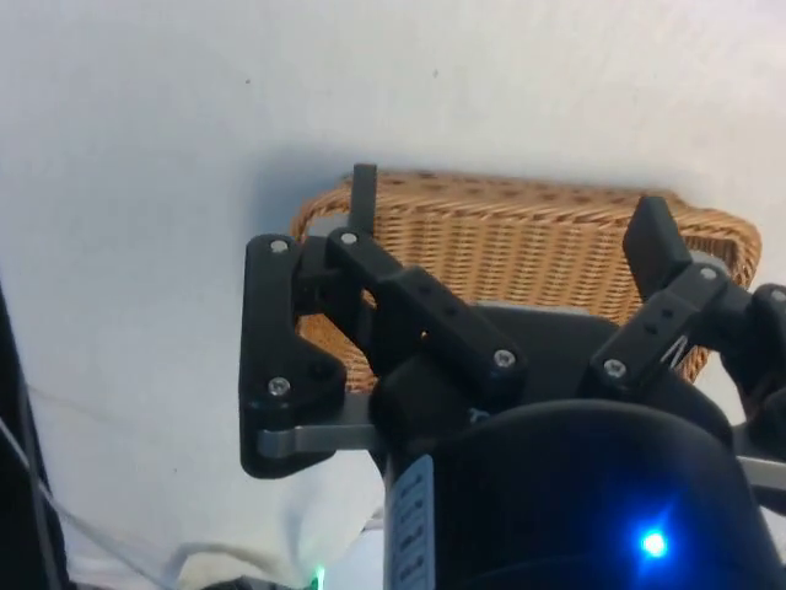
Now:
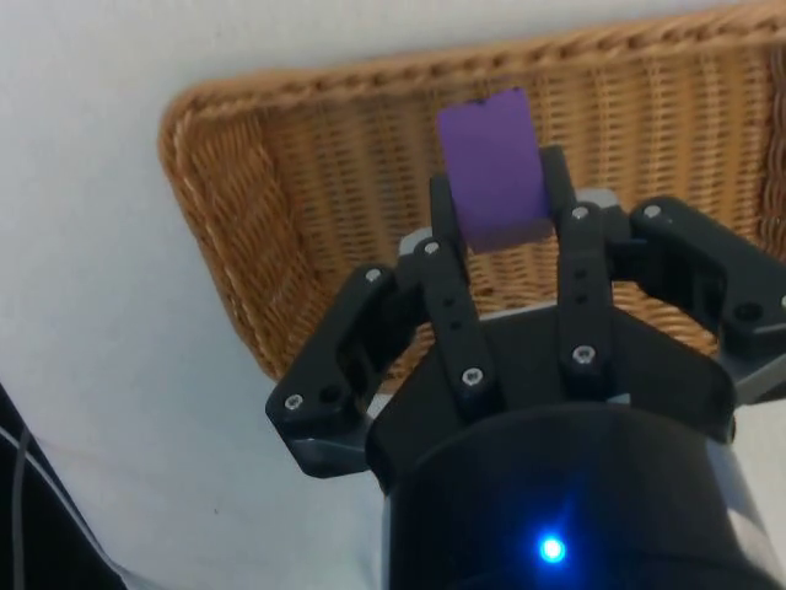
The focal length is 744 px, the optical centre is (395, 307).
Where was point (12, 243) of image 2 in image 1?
[84, 245]
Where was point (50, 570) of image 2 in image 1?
out of view
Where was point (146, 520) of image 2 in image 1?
[107, 472]
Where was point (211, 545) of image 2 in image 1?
[160, 496]
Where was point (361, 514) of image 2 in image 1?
[302, 479]
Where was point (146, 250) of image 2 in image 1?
[203, 267]
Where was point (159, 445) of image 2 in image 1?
[146, 413]
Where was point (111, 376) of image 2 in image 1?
[127, 356]
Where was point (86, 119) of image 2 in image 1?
[194, 171]
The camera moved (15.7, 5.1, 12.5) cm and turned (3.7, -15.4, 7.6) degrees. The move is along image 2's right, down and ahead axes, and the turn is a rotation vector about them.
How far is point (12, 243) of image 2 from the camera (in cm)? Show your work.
In image 1: (84, 245)
Lens distortion: small
Without the rotation = (84, 245) rotated by (-3.7, 15.4, -7.6) degrees = (298, 322)
Parallax in x = 298 − 12 = 286 px
Pixels from centre = 298 − 395 = -97 px
Depth = (focal length × move right − pixels from centre × move ahead) ÷ parallax = (744 × 15.7 − (-97) × 12.5) ÷ 286 = (11680.8 − (-1212.5)) ÷ 286 = 12893.3 ÷ 286 = 45.1 cm
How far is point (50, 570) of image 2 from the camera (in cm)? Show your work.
In image 1: out of view, so can't triangulate
Depth by eye ≈ 70.3 cm
